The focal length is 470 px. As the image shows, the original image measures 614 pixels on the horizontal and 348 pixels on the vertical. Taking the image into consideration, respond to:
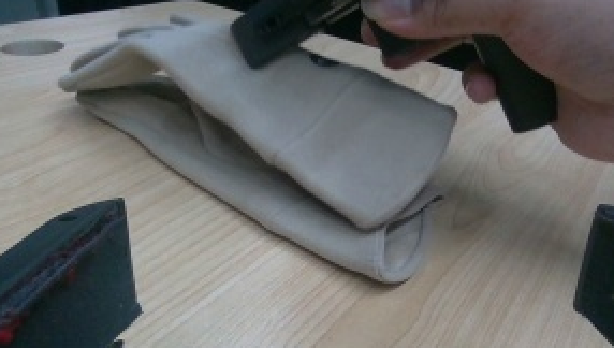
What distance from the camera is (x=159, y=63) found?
235 mm

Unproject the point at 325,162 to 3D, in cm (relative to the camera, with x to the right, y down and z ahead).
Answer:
(0.8, -0.5, 21.0)

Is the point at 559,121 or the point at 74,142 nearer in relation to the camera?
the point at 559,121

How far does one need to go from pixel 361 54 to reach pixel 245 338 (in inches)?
14.37

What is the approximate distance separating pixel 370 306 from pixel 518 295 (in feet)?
0.210

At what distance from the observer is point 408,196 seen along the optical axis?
0.201 meters

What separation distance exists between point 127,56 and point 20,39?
0.250 meters

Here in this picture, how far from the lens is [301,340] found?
0.525ft

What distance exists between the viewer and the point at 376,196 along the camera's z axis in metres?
0.202

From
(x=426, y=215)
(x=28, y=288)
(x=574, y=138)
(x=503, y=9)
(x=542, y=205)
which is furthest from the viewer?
(x=542, y=205)

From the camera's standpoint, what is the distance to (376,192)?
7.97 inches

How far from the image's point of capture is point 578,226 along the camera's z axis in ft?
0.771

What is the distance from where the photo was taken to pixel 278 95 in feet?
0.732

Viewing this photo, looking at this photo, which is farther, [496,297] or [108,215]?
[496,297]

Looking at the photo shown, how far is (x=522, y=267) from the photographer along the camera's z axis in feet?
0.669

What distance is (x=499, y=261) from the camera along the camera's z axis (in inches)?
8.14

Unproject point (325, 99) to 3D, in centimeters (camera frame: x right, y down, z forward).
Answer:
(0.9, -3.4, 22.0)

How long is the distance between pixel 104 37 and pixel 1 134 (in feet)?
0.688

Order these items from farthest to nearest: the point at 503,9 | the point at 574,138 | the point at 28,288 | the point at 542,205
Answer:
the point at 542,205 > the point at 574,138 > the point at 503,9 > the point at 28,288

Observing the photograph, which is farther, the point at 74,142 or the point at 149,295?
the point at 74,142

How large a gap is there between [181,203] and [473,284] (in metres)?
0.139

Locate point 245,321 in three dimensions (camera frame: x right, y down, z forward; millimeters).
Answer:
(-22, 53, 166)

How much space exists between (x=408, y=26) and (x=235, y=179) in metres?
0.109
